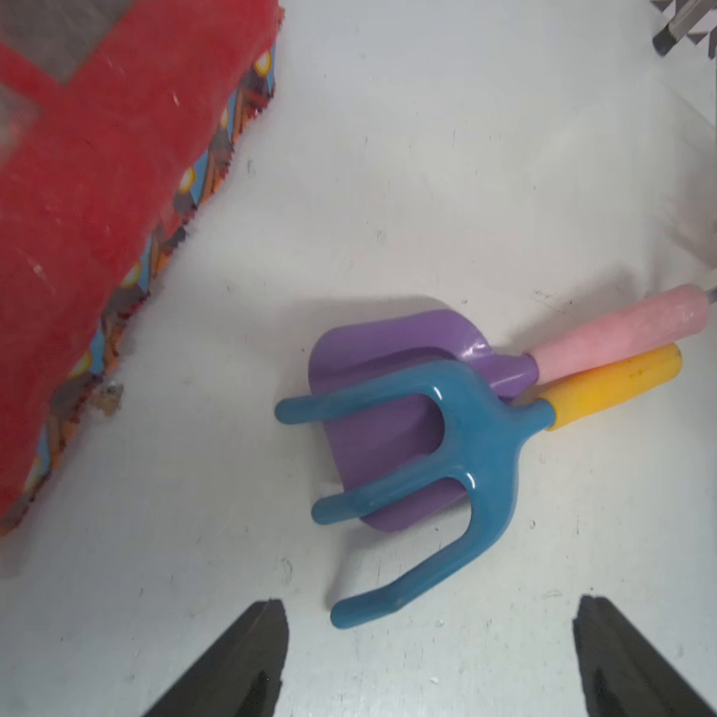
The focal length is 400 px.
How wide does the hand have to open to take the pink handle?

About 0.9 inches

